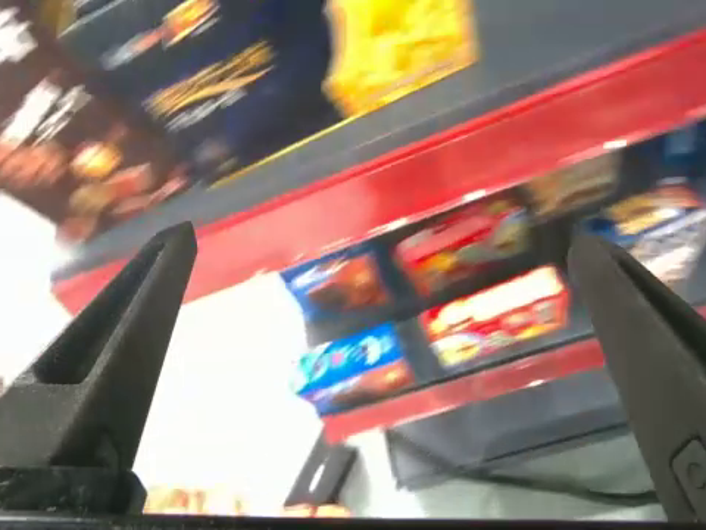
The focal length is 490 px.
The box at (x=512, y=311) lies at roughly fifty centimetres from the camera.
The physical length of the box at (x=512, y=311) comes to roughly fourteen centimetres.
